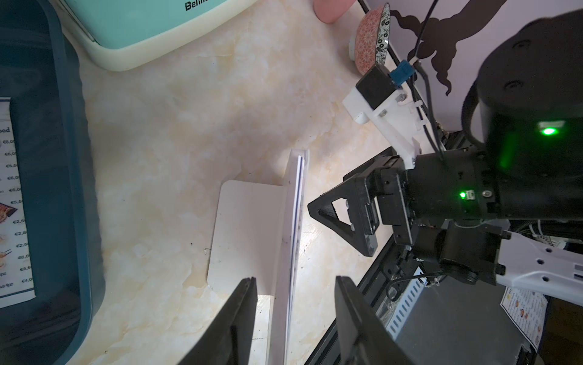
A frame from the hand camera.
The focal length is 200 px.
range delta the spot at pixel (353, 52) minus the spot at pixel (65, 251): 160 mm
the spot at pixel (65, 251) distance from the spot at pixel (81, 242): 85 mm
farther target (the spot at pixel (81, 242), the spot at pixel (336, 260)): the spot at pixel (336, 260)
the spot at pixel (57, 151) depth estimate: 242 mm
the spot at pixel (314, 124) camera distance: 380 mm
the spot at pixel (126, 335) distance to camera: 252 mm
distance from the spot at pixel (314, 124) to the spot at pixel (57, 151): 355 mm
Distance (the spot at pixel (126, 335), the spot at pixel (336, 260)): 312 mm
